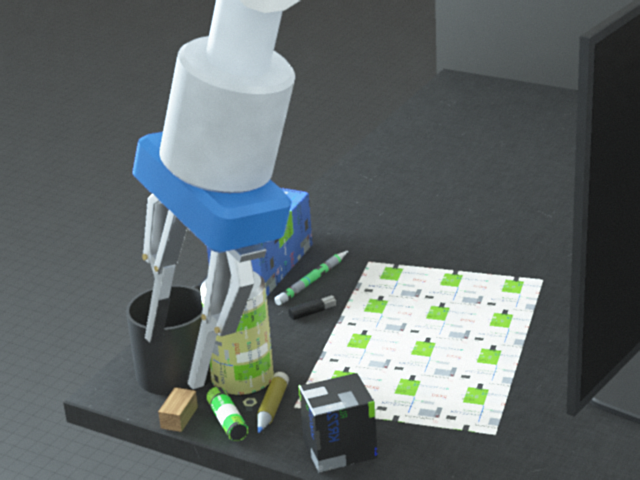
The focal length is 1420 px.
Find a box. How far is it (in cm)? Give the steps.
Location: (338, 421)
Edges: (329, 379), (348, 464)
Size in the image = √((348 − 329)² + (464 − 379)²) = 87 px
Actual size ≈ 8.4 cm
Distance = focal length × actual size / size in the image = 1420 × 8.4 / 87 = 137.1 cm
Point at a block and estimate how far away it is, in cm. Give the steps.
Location: (178, 409)
Edges: (166, 401), (190, 417)
Size in the image = √((190 − 166)² + (417 − 401)²) = 29 px
Actual size ≈ 3.0 cm
Distance = focal length × actual size / size in the image = 1420 × 3.0 / 29 = 146.9 cm
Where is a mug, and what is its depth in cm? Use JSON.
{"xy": [177, 343], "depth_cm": 146.5}
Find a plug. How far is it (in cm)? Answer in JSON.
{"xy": [311, 307], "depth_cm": 161.0}
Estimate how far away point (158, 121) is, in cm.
396.4
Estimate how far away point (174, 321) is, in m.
1.55
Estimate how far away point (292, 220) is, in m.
1.69
